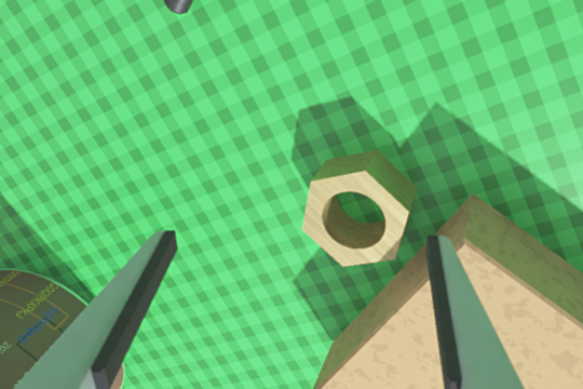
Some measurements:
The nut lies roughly 5.2cm from the fingertips.
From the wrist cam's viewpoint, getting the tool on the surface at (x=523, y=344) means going down.
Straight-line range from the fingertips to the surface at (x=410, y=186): 5.2cm.
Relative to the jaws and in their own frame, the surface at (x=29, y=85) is 8.7cm left, 0.4cm up and 7.3cm forward.
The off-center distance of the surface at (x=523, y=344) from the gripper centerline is 5.1cm right.
